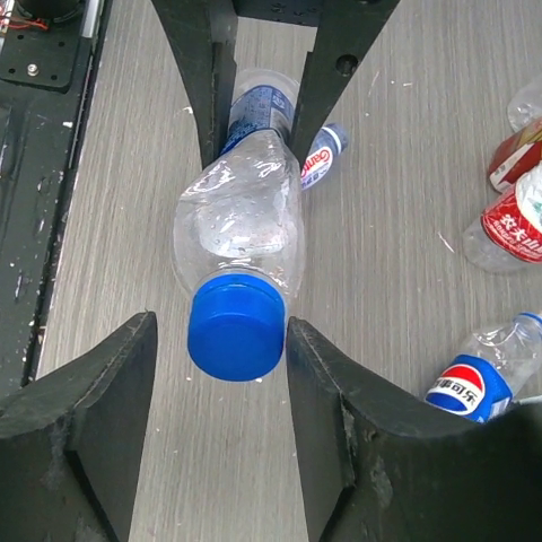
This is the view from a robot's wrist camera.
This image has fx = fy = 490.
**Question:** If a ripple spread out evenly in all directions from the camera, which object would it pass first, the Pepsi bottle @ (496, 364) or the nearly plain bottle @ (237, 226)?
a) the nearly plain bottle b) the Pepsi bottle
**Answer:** a)

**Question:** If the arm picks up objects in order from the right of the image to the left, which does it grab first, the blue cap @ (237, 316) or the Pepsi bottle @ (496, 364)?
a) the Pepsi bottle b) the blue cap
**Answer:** a)

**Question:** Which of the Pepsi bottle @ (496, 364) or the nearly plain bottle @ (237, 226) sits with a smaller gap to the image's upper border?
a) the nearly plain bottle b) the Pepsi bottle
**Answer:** a)

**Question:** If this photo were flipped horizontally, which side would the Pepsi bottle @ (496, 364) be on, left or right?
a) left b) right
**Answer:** a)

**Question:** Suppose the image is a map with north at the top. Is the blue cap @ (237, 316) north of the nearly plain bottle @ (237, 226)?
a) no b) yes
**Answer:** a)

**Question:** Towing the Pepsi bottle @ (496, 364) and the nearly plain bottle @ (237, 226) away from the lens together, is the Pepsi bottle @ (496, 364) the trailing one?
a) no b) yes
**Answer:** a)

